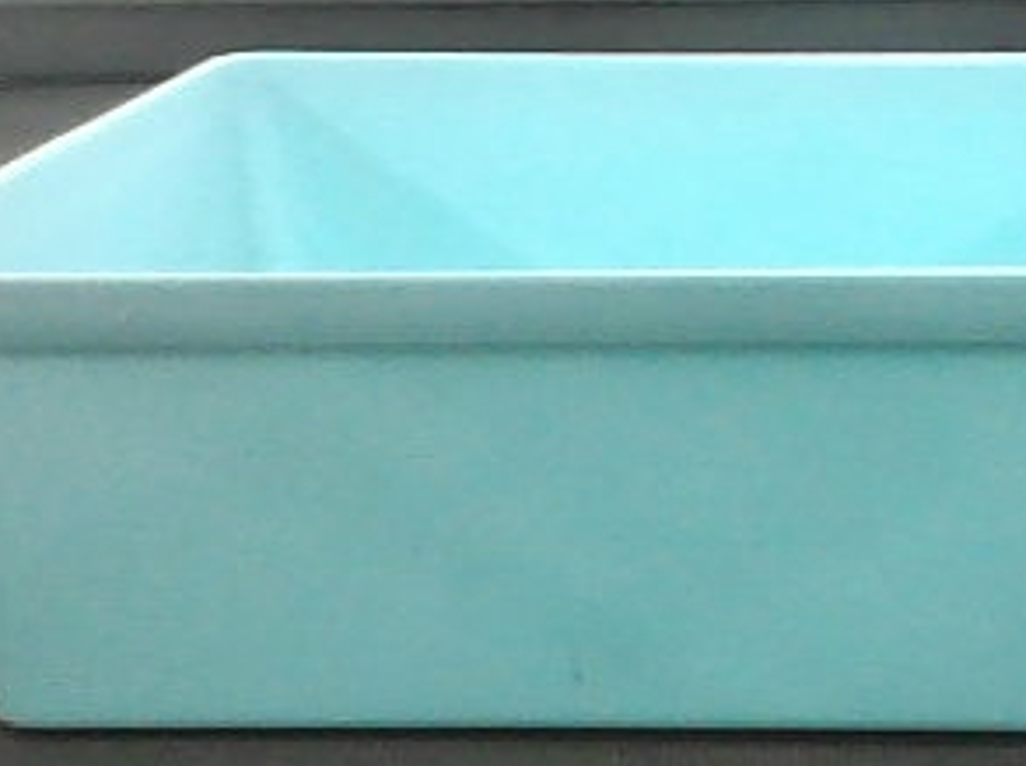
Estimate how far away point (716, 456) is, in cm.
32.6
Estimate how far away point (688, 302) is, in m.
0.308
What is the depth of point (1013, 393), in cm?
31.7
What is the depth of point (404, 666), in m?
0.346
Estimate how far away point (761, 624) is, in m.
0.341
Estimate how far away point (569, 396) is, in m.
0.321
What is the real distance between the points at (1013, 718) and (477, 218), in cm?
27.5
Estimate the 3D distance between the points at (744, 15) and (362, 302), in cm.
79.7
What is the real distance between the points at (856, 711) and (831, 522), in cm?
4.1
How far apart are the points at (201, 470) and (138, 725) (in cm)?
6.2
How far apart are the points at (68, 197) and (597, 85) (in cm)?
17.2
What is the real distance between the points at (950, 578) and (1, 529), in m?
0.185
